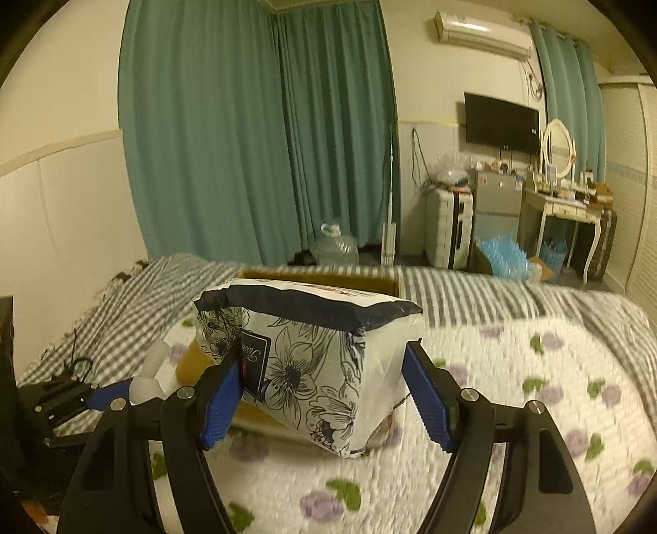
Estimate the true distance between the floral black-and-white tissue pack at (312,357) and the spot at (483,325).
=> That's roughly 14.3 inches.
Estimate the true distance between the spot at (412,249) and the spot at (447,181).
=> That's roughly 29.6 inches.
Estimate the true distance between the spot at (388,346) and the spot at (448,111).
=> That's roughly 85.2 inches.
